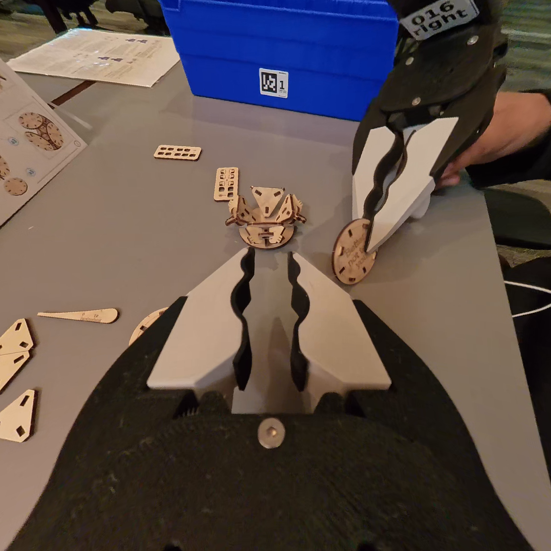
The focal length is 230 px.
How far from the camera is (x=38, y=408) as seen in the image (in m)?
0.148

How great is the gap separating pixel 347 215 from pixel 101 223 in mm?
246

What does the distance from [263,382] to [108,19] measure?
3.705 metres

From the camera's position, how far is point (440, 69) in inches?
6.47

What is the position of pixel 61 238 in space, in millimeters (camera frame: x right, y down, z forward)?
(-202, -35, 218)

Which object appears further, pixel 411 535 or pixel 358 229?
pixel 358 229

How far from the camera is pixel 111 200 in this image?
0.244 m

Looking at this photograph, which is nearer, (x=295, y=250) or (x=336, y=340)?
(x=336, y=340)

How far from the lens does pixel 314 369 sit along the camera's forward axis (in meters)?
0.069

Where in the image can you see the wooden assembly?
(265,217)

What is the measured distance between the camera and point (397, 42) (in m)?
0.272

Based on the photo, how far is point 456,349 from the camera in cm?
17.1

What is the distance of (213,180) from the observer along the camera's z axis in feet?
0.862

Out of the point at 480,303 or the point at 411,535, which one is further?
the point at 480,303

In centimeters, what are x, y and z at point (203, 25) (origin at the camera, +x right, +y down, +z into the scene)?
(-8.7, -30.3, 28.1)

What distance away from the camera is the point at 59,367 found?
0.161 metres

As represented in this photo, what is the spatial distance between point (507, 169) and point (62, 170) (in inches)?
18.98
